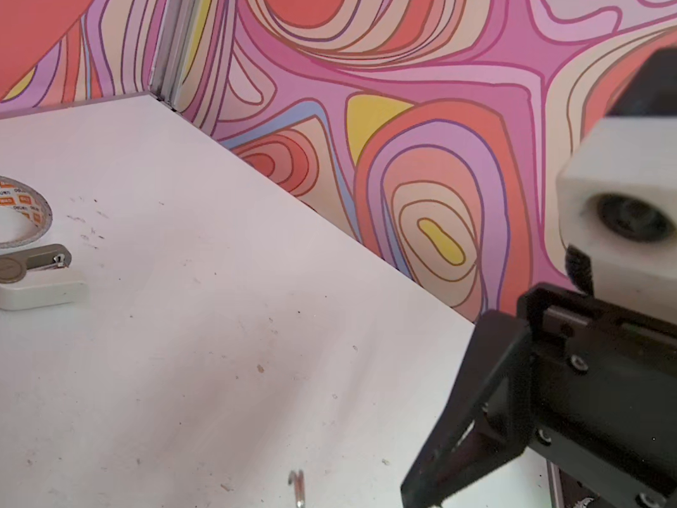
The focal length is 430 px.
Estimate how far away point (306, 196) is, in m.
0.729
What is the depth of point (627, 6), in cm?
47.6
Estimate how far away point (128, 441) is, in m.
0.293
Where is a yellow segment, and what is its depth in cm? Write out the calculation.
Pixel: (429, 227)
Endpoints: (419, 219), (462, 263)
Size in the image = sqrt((462 - 419)^2 + (263 - 219)^2) = 62 px
True size ≈ 9.4 cm
Distance = focal length * true size / size in the image = 430 * 9.4 / 62 = 65.2 cm
